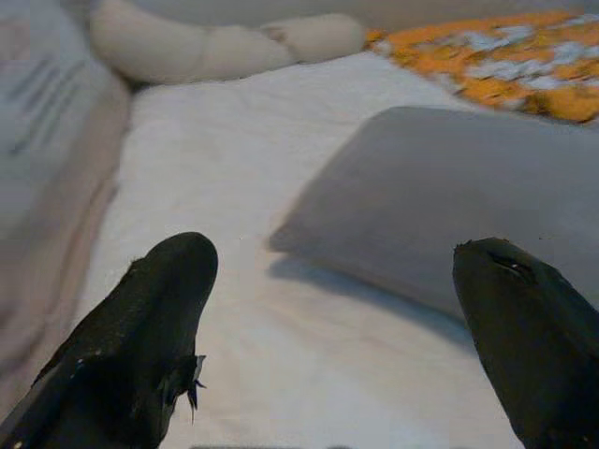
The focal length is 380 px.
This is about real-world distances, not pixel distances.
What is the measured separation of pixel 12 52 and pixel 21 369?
431mm

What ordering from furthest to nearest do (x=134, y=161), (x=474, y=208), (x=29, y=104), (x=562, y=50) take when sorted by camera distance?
1. (x=562, y=50)
2. (x=134, y=161)
3. (x=29, y=104)
4. (x=474, y=208)

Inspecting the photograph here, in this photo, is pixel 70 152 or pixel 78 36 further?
pixel 78 36

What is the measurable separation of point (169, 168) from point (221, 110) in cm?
25.8

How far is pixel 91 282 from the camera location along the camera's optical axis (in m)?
0.437

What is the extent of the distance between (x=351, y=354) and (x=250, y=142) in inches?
19.29

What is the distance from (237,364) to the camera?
1.103 feet

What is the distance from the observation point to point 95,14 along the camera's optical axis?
2.978 feet

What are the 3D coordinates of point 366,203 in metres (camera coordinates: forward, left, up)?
(0.342, -0.055, 0.020)

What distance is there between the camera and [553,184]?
0.292 m

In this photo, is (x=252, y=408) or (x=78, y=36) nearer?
(x=252, y=408)

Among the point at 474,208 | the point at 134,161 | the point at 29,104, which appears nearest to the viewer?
the point at 474,208

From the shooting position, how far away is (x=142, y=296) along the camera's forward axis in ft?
0.225

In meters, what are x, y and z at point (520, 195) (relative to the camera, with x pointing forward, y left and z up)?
(0.292, -0.166, 0.023)

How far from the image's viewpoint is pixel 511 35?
44.44 inches

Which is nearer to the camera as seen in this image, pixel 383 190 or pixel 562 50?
pixel 383 190

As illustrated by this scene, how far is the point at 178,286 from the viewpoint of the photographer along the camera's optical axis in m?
0.078

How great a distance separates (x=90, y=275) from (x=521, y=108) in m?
0.769

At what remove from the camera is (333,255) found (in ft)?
1.189

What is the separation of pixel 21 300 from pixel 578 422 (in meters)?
0.454

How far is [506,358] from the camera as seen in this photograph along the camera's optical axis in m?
0.078

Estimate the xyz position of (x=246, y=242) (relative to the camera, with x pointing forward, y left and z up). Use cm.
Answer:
(47.4, 7.2, -2.2)

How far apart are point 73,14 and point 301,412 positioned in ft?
3.137
